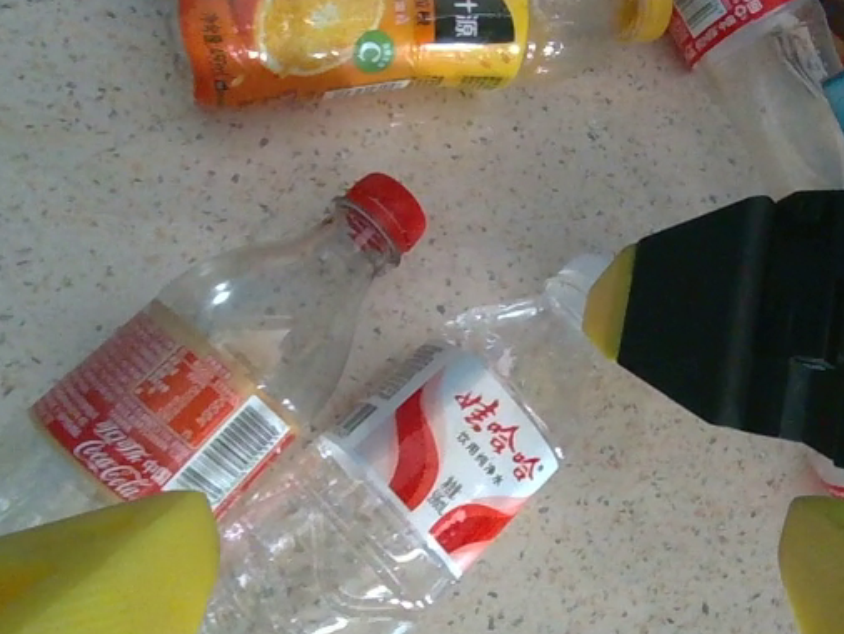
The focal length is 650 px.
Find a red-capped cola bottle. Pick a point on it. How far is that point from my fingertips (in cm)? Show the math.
Where the fingertips would meet: at (495, 529), depth ≈ 9.3 cm
Red-capped cola bottle: at (219, 376), depth ≈ 17.8 cm
Forward = object depth - fingertip depth = 17.8 - 9.3 = 8.5 cm
Right of the fingertips ≈ -7.5 cm
Down from the fingertips ≈ -1.1 cm
Total distance = √(forward² + right² + down²) = √(8.5² + (-7.5)² + (-1.1)²) = 11.4 cm
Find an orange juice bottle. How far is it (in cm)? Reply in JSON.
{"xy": [371, 9], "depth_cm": 22.2}
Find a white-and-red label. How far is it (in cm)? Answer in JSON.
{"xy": [437, 467], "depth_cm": 19.4}
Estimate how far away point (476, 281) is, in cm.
27.7
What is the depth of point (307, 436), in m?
0.241
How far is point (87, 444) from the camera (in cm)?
16.5
